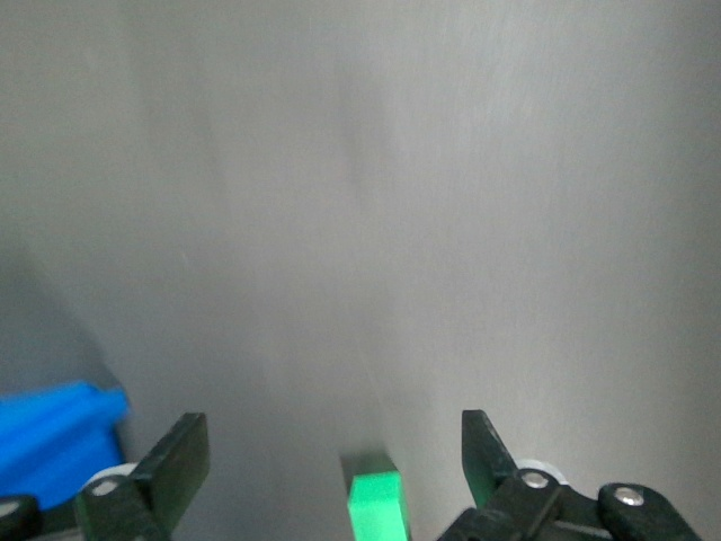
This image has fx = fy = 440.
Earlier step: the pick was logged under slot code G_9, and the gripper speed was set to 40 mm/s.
Q: Find the distance between the surface at column 678, row 263 and the camera.
A: 286 millimetres
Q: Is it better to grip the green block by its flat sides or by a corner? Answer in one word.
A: Sides
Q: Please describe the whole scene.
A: A mostly bare grey surface with a slight sheen fills the view. Near the bottom are a bright green block and the two black jaws of a gripper, and a blue object with ridges is partly in view at the left edge.
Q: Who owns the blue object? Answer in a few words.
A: Can't tell from the photo.
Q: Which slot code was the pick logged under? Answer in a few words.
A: Slot code G_9
